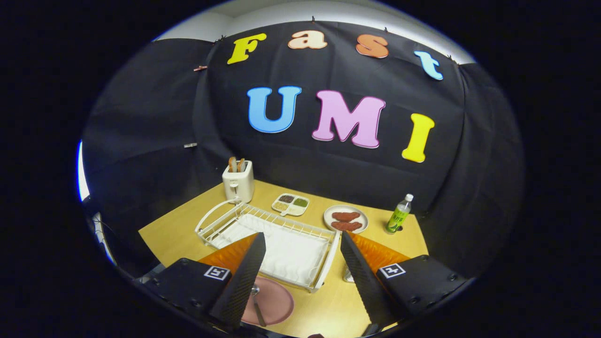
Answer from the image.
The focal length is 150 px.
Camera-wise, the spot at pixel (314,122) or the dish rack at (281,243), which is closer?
The dish rack at (281,243).
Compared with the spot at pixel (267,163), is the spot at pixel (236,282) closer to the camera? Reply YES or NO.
YES.
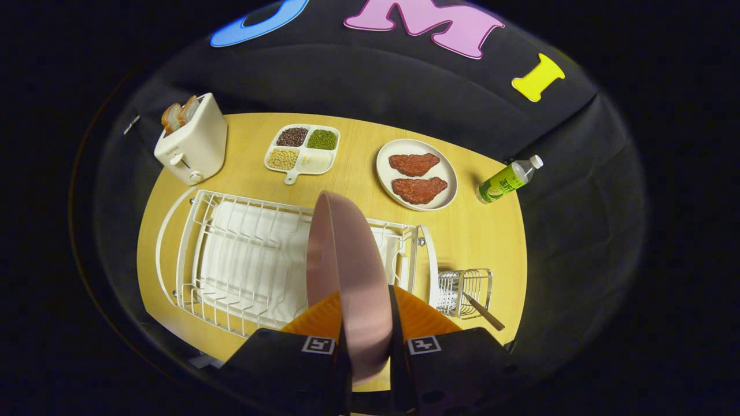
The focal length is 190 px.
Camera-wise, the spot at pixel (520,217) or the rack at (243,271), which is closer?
The rack at (243,271).
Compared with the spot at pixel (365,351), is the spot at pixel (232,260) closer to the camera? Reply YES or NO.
NO.
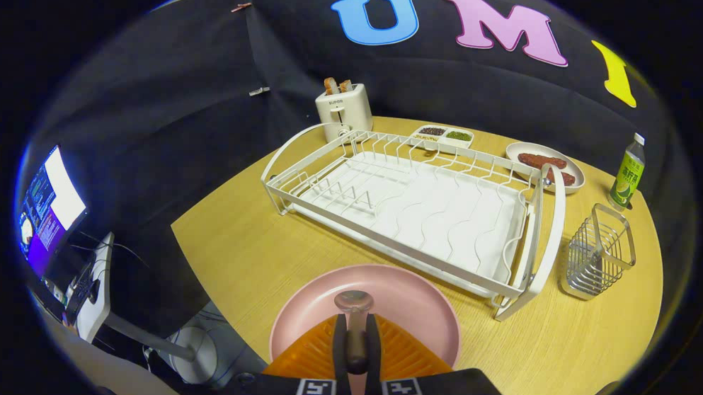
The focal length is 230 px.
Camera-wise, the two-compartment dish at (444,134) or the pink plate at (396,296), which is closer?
The pink plate.
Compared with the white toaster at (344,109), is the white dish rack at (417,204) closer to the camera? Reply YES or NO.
YES.
